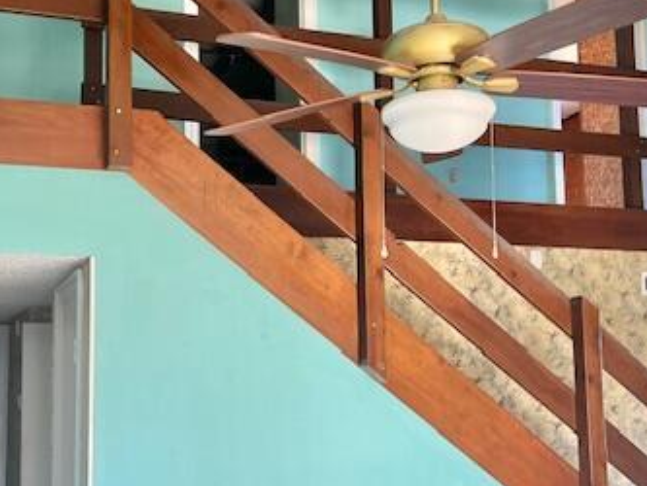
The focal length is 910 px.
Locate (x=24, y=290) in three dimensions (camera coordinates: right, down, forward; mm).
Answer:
(-1436, 228, 4268)

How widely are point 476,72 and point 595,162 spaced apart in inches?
250

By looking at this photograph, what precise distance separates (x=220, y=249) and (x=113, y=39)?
0.88 m

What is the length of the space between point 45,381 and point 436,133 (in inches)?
148

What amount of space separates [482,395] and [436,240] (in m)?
1.36

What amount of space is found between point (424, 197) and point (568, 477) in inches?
52.2

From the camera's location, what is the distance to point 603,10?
7.98 feet

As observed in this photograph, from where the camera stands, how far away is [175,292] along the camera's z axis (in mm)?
3398

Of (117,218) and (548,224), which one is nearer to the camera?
(117,218)

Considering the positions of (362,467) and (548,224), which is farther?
(548,224)

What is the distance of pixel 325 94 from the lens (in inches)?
145

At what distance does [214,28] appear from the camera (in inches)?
169

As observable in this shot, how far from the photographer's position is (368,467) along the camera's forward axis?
3.60 m

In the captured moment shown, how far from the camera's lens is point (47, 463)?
5.40 meters

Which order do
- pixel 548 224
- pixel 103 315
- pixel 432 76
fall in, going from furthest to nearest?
pixel 548 224 > pixel 103 315 > pixel 432 76

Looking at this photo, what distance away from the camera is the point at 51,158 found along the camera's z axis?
3279 mm

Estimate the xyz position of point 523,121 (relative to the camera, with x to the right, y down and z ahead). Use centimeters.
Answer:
(140, -85, 652)

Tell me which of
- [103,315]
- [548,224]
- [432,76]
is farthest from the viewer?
[548,224]

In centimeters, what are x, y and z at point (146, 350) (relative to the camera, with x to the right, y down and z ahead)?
(-66, 40, 333)

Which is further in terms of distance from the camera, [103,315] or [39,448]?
[39,448]

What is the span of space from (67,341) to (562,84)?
7.87 ft

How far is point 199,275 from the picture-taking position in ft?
11.3

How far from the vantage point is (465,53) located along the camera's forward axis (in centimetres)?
260
